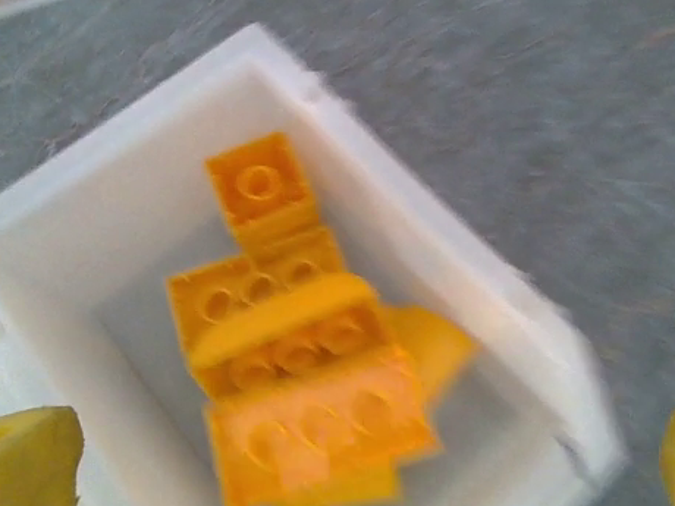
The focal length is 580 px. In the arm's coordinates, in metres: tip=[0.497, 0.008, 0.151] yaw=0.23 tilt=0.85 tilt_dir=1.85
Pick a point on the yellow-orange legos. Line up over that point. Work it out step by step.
Yellow-orange legos: pixel (300, 365)
Where the gripper would land: (387, 447)
Gap right in the picture ≈ -0.029 m
Gap up in the picture ≈ 0.025 m
Picture right, in the arm's axes = (cos(yaw), sin(yaw)) = (cos(0.23), sin(0.23)) = (0.974, 0.228)
Picture up, in the arm's axes = (-sin(yaw), cos(yaw)) = (-0.228, 0.974)
Move = gap right × picture right + gap up × picture up = -0.029 × (0.974, 0.228) + 0.025 × (-0.228, 0.974) = (-0.034, 0.018) m
Goal = tip + move = (0.497, 0.008) + (-0.034, 0.018) = (0.463, 0.026) m
Distance to move = √((-0.034)² + 0.018²) = 0.038 m
Lined up already (within 0.02 m)? 0.038 ≥ 0.02, so no
